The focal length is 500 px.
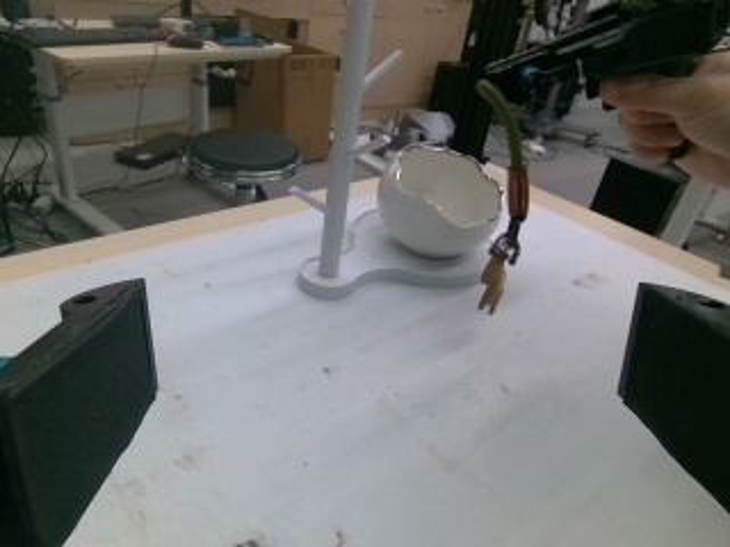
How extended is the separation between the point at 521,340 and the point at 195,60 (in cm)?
139.5

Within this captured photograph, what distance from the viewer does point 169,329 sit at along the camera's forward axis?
0.407 metres

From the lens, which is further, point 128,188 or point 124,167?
point 124,167

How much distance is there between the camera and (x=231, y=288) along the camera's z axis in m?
0.469

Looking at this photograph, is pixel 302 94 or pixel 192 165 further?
pixel 302 94

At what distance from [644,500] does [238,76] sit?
8.230 ft

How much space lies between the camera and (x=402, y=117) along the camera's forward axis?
271.9 centimetres

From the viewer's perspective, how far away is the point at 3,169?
6.017 ft

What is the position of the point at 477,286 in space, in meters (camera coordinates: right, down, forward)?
(0.120, 0.013, 0.537)

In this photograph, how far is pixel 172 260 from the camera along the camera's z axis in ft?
1.623

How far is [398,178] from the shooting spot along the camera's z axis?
1.678ft

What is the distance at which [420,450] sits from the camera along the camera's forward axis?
13.51 inches

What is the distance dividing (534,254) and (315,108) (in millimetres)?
1973

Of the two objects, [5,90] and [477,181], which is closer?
[477,181]

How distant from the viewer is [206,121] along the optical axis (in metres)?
2.004

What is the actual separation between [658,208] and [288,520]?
2.369m

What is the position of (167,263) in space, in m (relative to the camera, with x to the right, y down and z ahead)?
(-0.200, -0.010, 0.488)

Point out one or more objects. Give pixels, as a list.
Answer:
- small tan figure charm [491,281]
